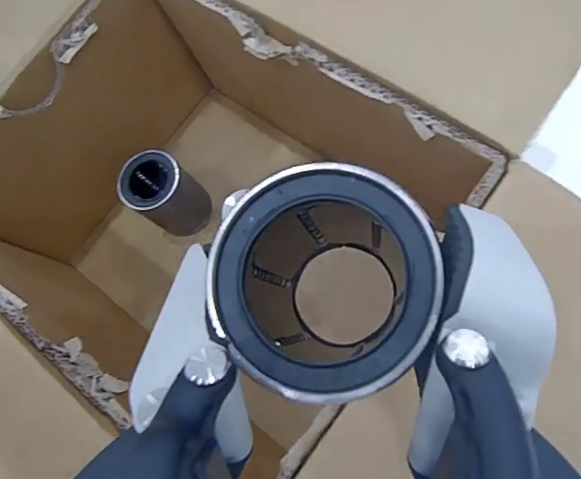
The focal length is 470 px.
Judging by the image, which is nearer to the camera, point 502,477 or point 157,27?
point 502,477

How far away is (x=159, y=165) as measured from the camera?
387 mm

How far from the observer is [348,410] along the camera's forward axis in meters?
0.22

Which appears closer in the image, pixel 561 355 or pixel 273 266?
pixel 273 266

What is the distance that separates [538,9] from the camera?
243mm

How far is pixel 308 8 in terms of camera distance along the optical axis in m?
0.28

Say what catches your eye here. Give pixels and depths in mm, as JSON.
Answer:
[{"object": "metal sleeve", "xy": [324, 186], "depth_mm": 103}]

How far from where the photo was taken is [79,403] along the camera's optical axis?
0.813 feet

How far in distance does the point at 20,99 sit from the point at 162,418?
1.074 feet

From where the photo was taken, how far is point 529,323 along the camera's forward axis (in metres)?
0.08

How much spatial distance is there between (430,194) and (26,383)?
0.28m

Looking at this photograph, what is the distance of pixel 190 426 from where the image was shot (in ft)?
0.27

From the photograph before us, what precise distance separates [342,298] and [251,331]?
0.948 feet

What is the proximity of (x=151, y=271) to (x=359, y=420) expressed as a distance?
27.5 cm

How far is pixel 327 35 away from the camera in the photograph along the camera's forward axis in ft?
0.90

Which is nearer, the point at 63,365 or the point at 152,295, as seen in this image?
the point at 63,365

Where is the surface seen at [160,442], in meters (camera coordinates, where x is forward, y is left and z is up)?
(0.078, 0.022, -0.033)

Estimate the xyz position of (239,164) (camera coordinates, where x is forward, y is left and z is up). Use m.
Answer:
(0.446, 0.050, 0.070)
